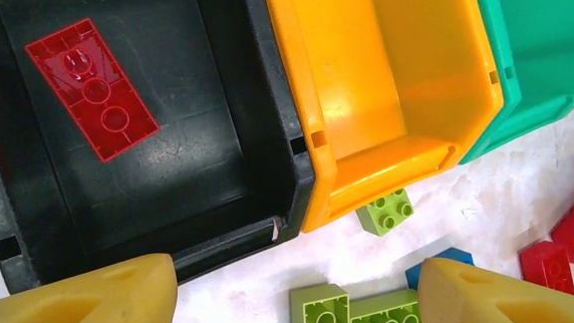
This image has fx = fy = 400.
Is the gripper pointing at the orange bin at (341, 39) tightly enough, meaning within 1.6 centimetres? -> no
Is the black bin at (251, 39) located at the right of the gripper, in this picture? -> no
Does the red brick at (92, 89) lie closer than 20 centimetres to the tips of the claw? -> yes
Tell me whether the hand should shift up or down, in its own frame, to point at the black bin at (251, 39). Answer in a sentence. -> To aim directly at the black bin at (251, 39), the end effector must shift, in its own frame, up.
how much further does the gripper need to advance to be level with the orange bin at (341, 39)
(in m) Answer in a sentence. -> Only counting the approach direction, the orange bin at (341, 39) is forward of the fingertip plane by 0.20 metres.
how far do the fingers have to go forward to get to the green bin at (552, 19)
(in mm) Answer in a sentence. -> Along where the gripper points, the separation between its tips and the green bin at (552, 19) is 230 millimetres.
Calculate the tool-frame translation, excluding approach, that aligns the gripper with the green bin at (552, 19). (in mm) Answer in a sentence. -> The sideways and vertical offset from the gripper's axis to the green bin at (552, 19) is 189 millimetres right and 20 millimetres up.
